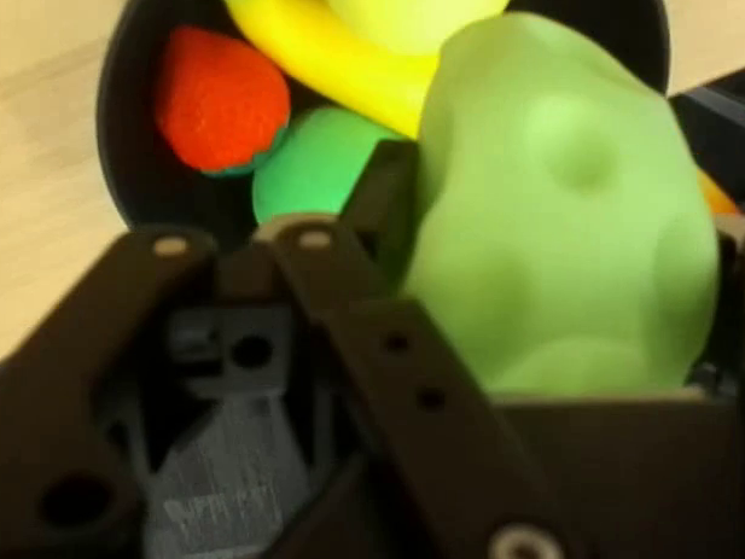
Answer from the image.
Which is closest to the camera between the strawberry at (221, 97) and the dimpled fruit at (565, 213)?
The dimpled fruit

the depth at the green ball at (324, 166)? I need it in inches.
11.7 in

